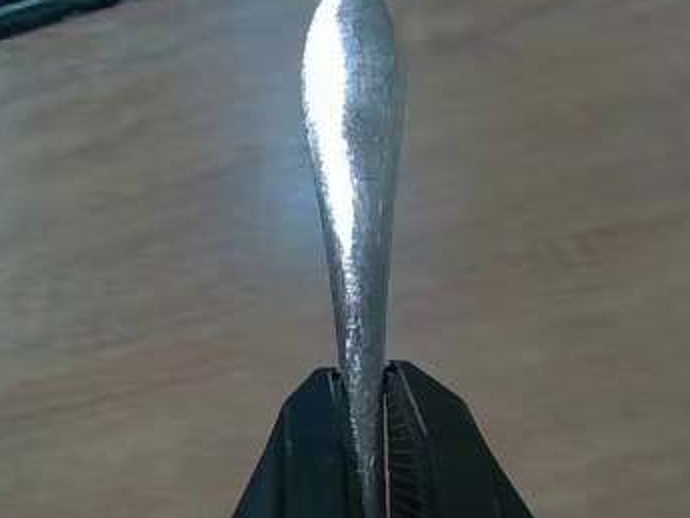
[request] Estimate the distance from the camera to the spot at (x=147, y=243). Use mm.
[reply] 299 millimeters
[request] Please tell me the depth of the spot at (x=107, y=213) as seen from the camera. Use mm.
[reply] 321 millimeters
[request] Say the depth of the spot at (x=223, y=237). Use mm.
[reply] 295 millimeters
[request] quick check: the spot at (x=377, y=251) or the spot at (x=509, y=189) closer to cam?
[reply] The spot at (x=377, y=251)
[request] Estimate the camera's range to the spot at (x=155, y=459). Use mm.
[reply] 214 millimeters
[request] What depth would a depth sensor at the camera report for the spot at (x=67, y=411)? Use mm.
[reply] 234 millimeters
